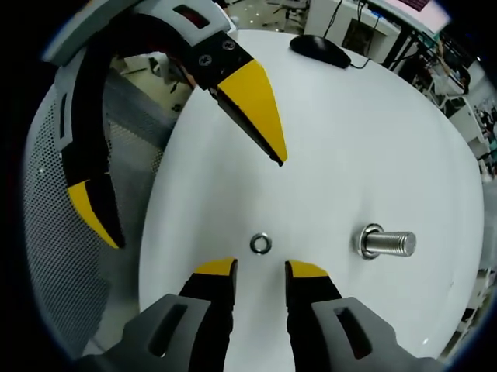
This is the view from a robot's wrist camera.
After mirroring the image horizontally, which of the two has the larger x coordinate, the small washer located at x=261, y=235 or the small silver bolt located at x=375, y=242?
the small washer
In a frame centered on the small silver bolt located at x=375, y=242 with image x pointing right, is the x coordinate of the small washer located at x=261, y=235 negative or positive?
negative
